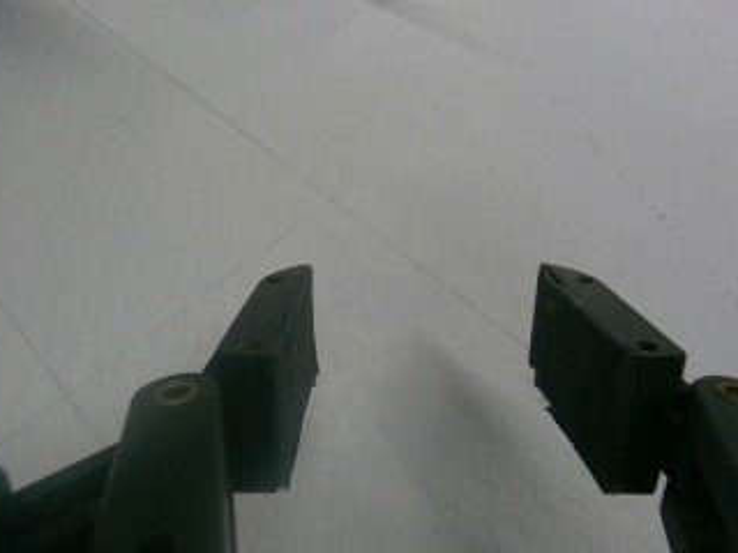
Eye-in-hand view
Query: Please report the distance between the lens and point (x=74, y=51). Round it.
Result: roughly 8 inches
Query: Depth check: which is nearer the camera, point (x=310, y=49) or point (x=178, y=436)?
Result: point (x=178, y=436)
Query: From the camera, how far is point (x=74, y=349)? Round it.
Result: roughly 5 inches
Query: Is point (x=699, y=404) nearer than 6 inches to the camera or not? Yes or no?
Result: yes
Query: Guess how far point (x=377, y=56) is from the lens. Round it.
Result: roughly 8 inches
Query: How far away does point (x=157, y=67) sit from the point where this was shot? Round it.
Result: roughly 8 inches
